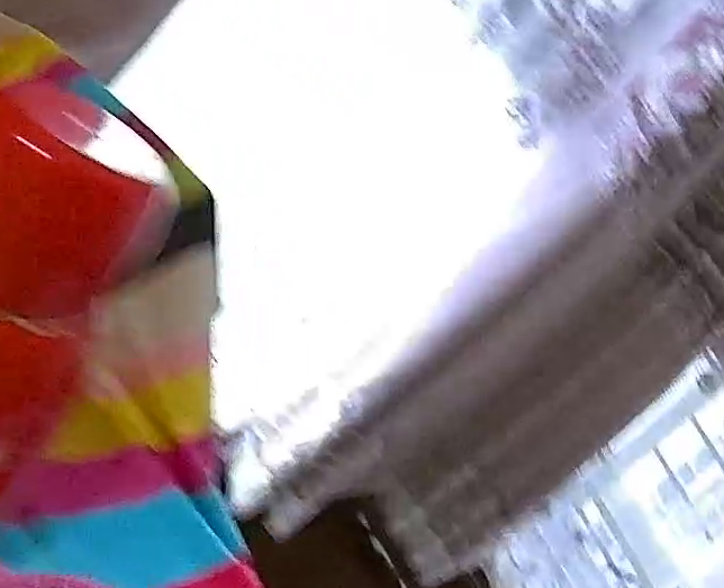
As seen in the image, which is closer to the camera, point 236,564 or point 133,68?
point 236,564

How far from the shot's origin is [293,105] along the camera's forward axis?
3.229ft

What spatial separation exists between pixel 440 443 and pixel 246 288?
0.881 m

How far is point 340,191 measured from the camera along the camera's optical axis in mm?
1175

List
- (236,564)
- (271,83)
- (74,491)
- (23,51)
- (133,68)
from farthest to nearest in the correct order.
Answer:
(271,83), (133,68), (23,51), (236,564), (74,491)

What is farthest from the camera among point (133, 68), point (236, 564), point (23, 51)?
point (133, 68)

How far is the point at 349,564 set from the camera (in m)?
1.791

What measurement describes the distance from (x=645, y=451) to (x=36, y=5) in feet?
6.185

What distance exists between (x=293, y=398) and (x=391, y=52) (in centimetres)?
72.6

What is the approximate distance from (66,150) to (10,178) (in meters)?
0.020

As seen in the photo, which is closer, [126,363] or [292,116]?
[126,363]

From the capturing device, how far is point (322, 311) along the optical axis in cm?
142.5

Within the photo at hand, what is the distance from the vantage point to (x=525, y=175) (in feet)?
4.309

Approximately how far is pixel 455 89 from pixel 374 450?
2.316 feet

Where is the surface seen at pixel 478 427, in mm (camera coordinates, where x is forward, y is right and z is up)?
(1837, 319, -339)

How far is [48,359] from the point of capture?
226mm

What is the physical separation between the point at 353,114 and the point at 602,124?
0.495 meters

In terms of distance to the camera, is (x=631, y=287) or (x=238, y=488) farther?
(x=631, y=287)

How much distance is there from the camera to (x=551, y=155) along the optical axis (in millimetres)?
1292

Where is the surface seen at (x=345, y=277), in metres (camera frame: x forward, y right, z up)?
(1.380, -0.031, 0.033)

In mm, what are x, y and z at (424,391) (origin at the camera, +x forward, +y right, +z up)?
(1314, 119, -179)

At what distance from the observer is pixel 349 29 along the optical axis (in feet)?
3.083

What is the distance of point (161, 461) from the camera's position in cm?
46.9
